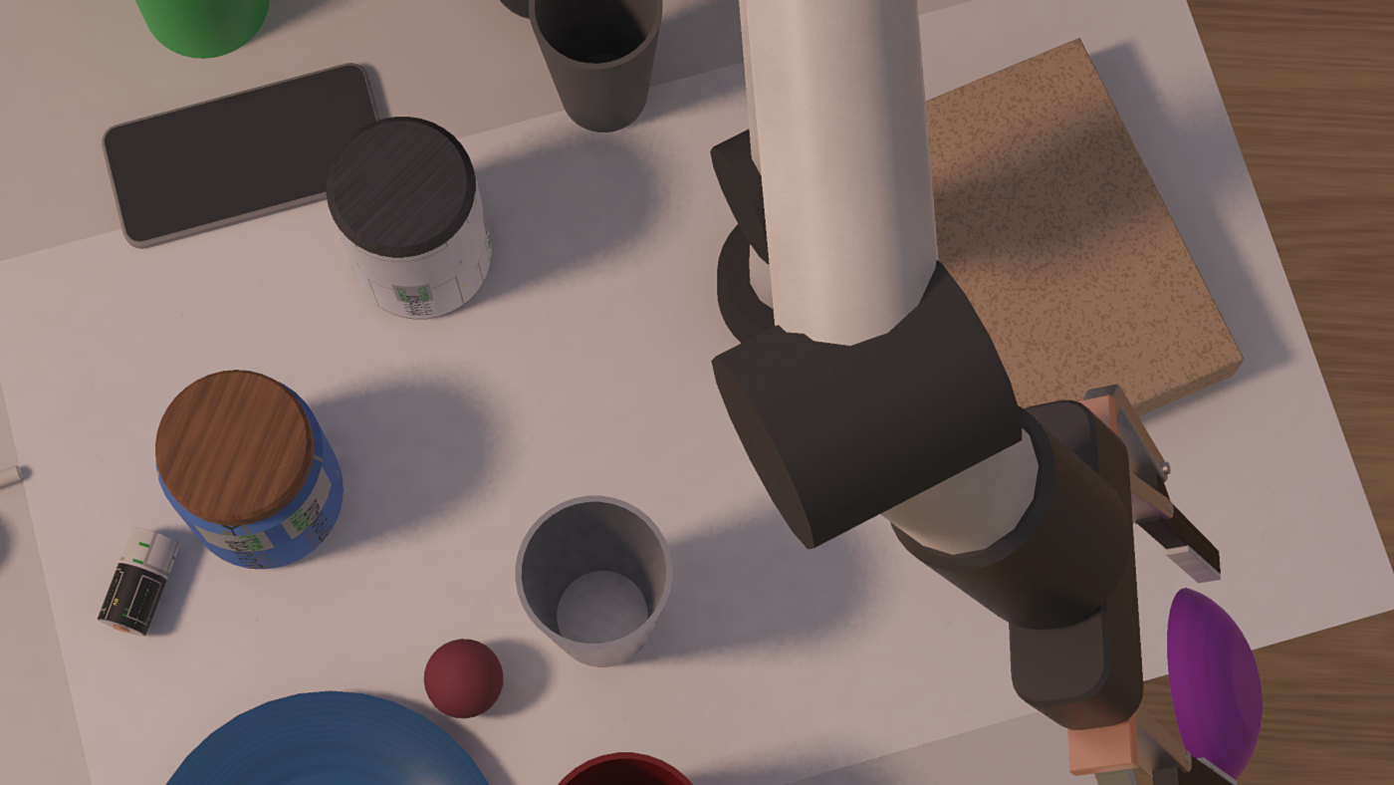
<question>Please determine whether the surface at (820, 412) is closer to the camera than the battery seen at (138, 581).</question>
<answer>yes</answer>
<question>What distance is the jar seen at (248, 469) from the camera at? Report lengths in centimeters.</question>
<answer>133 cm</answer>
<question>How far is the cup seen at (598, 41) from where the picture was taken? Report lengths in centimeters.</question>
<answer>148 cm</answer>
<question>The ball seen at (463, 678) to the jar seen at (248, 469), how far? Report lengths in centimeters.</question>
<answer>15 cm</answer>
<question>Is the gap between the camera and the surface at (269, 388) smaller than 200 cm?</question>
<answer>yes</answer>
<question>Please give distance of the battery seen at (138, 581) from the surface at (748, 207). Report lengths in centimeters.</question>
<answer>38 cm</answer>
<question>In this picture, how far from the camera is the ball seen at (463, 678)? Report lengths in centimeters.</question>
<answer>136 cm</answer>
